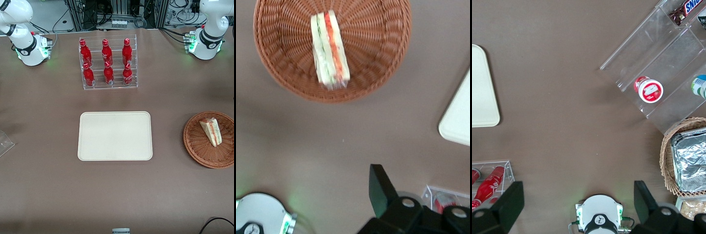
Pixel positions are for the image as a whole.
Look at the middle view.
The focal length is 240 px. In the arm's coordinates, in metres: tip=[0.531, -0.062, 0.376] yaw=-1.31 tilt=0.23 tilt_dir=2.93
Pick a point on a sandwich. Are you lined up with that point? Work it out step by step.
Sandwich: pixel (330, 51)
Spot straight below the gripper: (326, 67)
Error right in the image ≈ 0.006 m
Error up in the image ≈ 0.023 m
Image right, in the arm's axes = (cos(yaw), sin(yaw)) = (cos(-1.31), sin(-1.31)) = (0.258, -0.966)
Image up, in the arm's axes = (-sin(yaw), cos(yaw)) = (0.966, 0.258)
Move = error right × image right + error up × image up = 0.006 × (0.258, -0.966) + 0.023 × (0.966, 0.258) = (0.024, 0.000) m
Target = tip + move = (0.531, -0.062) + (0.024, 0.000) = (0.555, -0.062) m
Length of the move = √(0.024² + 0.000²) = 0.024 m
Lined up (within 0.02 m)? 0.024 ≥ 0.02, so no
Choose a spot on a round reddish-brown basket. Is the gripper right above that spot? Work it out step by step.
Round reddish-brown basket: pixel (279, 58)
Spot straight below the gripper: (326, 67)
Error right in the image ≈ -0.105 m
Error up in the image ≈ -0.006 m, after correcting for the viewing angle (in raw pixels, the point is above the landing spot)
Image right, in the arm's axes = (cos(yaw), sin(yaw)) = (cos(-1.31), sin(-1.31)) = (0.258, -0.966)
Image up, in the arm's axes = (-sin(yaw), cos(yaw)) = (0.966, 0.258)
Move = error right × image right + error up × image up = -0.105 × (0.258, -0.966) + (-0.006) × (0.966, 0.258) = (-0.033, 0.100) m
Target = tip + move = (0.531, -0.062) + (-0.033, 0.100) = (0.498, 0.038) m
Length of the move = √((-0.033)² + 0.100²) = 0.105 m
Lined up (within 0.02 m)? 0.105 ≥ 0.02, so no
